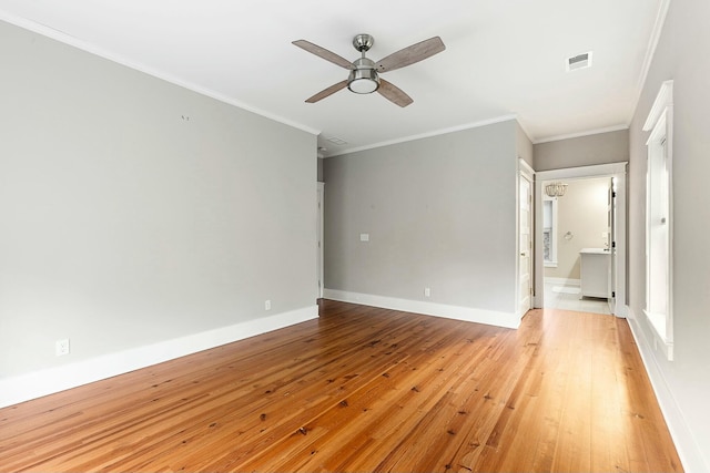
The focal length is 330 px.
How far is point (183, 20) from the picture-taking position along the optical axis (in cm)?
242

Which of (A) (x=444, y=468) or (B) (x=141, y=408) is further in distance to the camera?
(B) (x=141, y=408)

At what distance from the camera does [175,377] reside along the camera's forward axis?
287cm

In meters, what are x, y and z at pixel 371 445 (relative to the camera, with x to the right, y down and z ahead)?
(0.09, 1.23, 1.92)

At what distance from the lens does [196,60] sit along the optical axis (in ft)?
9.76

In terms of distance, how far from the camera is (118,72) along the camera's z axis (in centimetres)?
292

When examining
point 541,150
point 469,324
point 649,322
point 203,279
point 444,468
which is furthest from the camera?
point 541,150

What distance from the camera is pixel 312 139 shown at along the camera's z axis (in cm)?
490

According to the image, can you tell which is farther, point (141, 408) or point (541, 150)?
point (541, 150)

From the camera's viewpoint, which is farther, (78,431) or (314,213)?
(314,213)

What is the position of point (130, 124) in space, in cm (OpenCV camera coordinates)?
(-206, -103, 300)

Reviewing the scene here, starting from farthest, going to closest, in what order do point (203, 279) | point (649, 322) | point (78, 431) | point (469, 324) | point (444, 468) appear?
1. point (469, 324)
2. point (203, 279)
3. point (649, 322)
4. point (78, 431)
5. point (444, 468)

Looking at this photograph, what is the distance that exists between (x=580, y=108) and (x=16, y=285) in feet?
19.1

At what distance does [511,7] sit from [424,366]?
2985 millimetres

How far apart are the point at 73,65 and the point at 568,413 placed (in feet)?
15.2

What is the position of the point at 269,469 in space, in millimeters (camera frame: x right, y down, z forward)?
(-453, 1228, 1727)

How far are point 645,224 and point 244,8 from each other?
4.11 meters

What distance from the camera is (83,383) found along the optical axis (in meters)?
2.69

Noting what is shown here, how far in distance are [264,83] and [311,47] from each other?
4.61 feet

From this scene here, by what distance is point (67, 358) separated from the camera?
103 inches

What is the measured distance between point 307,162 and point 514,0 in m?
3.19

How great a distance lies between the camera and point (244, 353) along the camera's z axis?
3.42 m

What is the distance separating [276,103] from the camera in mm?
3928
